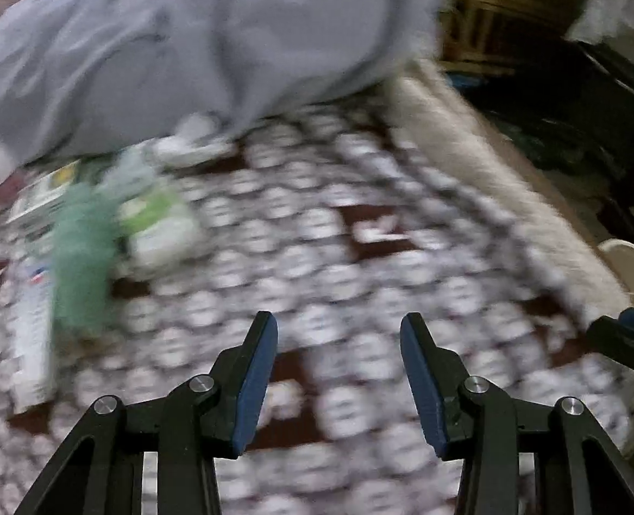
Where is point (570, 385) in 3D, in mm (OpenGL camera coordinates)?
(150, -80, -148)

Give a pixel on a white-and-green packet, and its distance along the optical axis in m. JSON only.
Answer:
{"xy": [158, 224], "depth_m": 0.225}

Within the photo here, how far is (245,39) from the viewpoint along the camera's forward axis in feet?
0.73

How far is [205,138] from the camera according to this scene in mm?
269

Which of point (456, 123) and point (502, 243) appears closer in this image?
point (502, 243)

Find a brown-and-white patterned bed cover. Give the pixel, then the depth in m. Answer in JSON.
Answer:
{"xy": [343, 278], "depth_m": 0.217}

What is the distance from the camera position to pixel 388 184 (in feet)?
0.85

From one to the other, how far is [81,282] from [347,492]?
0.20m

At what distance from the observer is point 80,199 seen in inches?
7.99

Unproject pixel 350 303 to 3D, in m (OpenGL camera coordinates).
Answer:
(0.020, -0.028, -0.205)

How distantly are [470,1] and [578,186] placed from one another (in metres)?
0.77

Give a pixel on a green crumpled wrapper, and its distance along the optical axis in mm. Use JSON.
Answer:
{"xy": [82, 257], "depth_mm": 185}

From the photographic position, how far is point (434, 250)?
0.23 m

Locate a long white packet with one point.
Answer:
(33, 338)

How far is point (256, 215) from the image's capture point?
0.25 m

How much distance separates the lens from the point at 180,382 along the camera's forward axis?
18.5cm

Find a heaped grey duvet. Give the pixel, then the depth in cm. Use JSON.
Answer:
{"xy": [212, 23], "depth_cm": 22.4}

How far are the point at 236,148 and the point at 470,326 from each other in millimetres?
239

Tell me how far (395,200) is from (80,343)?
0.893ft

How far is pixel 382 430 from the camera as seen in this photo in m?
0.16

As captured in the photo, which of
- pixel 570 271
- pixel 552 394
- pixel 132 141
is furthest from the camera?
pixel 132 141

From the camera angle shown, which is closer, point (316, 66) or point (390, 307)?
point (390, 307)
